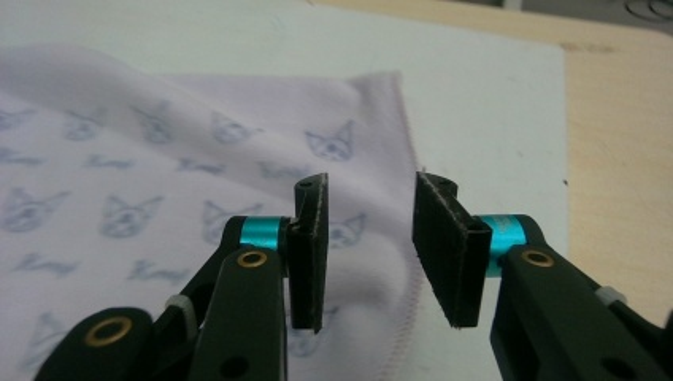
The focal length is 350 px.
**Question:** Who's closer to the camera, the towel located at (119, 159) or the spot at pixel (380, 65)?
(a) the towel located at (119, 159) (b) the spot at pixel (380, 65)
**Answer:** a

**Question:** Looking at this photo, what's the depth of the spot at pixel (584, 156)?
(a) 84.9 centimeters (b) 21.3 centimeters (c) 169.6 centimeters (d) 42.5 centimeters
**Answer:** b

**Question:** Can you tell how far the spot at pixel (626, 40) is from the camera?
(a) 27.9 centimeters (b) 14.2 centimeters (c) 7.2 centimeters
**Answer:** a

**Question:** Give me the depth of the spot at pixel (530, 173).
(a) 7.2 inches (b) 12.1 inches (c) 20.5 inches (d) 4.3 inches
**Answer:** a

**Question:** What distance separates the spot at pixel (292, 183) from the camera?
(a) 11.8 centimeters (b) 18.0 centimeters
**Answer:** b

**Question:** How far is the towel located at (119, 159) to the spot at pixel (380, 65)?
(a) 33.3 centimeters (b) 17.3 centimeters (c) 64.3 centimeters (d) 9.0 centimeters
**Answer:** b

